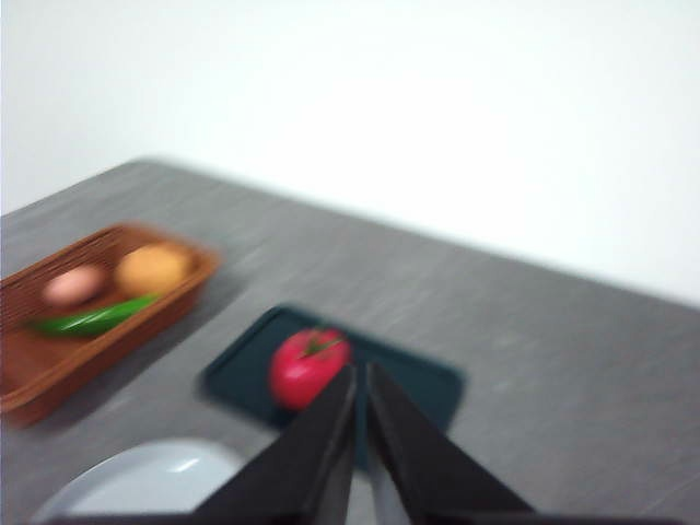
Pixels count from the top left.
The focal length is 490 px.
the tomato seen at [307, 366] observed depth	483 mm.
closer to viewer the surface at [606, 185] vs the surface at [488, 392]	The surface at [488, 392].
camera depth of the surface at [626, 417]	522 mm.
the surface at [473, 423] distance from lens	510 mm.
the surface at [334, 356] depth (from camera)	497 mm.
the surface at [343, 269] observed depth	735 mm.
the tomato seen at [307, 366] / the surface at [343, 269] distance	269 mm.
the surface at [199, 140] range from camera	950 mm.
